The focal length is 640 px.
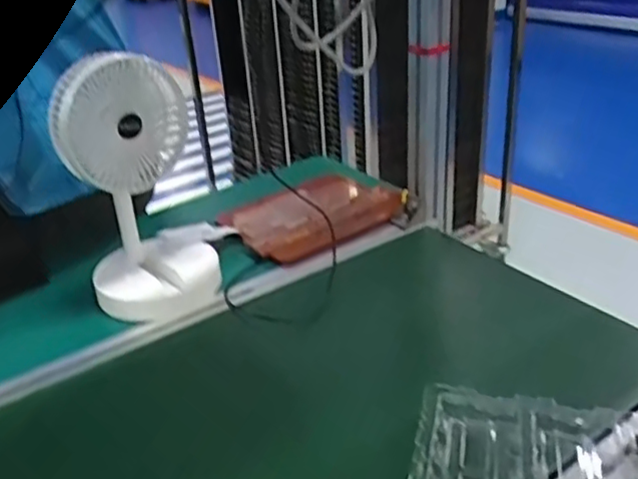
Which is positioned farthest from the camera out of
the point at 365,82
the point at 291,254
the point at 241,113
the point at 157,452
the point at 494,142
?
the point at 241,113

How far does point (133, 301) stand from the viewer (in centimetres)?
79.0

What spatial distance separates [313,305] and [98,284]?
27.5 cm

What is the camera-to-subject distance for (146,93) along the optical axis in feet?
2.548

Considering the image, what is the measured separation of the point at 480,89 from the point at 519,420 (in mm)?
1083

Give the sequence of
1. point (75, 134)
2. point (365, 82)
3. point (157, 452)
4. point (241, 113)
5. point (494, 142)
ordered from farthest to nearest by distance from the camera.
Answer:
point (241, 113) > point (494, 142) > point (365, 82) > point (75, 134) > point (157, 452)

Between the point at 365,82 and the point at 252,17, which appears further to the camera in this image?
the point at 252,17

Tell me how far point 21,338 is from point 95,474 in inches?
14.43

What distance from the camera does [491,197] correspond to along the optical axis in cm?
200.2

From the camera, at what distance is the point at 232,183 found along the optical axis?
245.8 cm

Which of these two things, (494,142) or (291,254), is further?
(494,142)

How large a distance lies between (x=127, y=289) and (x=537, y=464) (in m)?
0.513

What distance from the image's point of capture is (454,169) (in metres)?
1.815

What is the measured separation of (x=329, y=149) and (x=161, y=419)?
3.975 ft

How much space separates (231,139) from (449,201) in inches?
35.72

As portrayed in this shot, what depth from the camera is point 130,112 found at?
0.748m

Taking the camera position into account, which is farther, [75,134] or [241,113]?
[241,113]

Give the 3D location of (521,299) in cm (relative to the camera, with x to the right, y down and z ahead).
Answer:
(27.6, 8.1, 87.1)

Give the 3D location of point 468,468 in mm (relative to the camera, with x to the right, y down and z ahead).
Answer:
(129, 197, 549)

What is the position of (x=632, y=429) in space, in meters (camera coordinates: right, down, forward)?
(0.284, 0.172, 0.577)

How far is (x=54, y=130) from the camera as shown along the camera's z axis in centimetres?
72.2

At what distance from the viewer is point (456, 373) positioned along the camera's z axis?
100.0cm

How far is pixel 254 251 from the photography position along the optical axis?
0.889 meters
